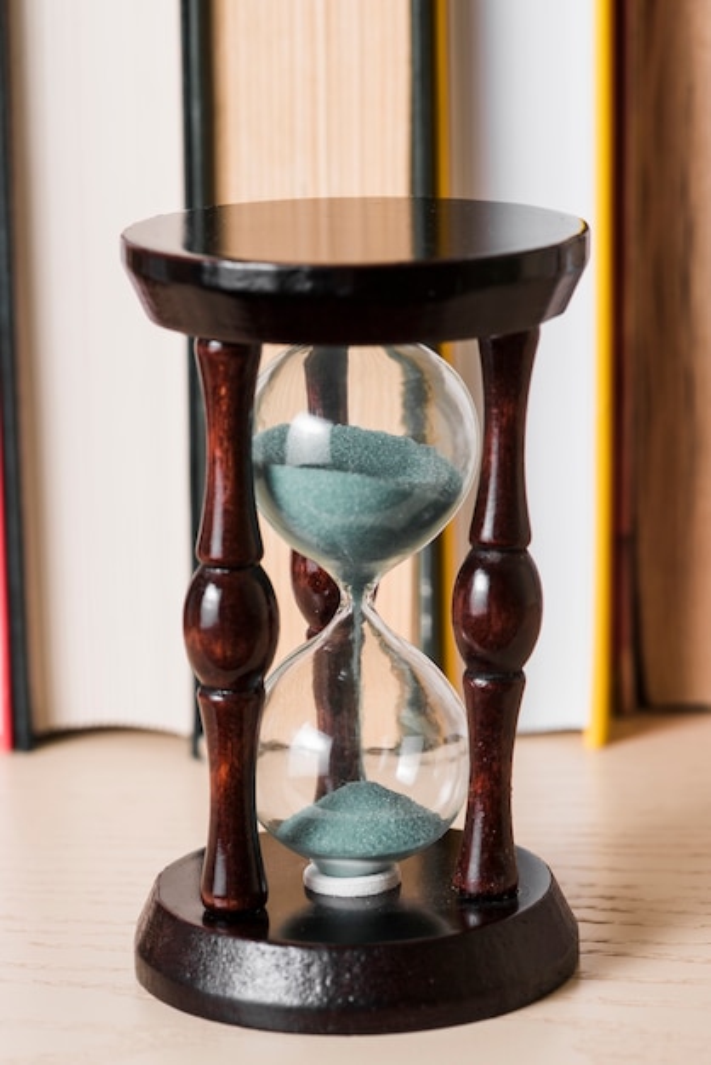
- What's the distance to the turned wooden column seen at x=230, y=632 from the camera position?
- Its depth is about 476 millimeters.
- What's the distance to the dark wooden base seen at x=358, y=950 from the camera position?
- Its depth is about 483 millimeters.
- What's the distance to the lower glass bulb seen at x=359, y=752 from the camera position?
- Its depth is about 496 millimeters.
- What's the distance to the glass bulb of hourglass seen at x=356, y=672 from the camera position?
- Its depth is about 494 millimeters.
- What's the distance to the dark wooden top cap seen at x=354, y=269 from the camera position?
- Its depth is about 453 millimeters.
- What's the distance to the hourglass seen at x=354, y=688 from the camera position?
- Its depth is about 494 millimeters.
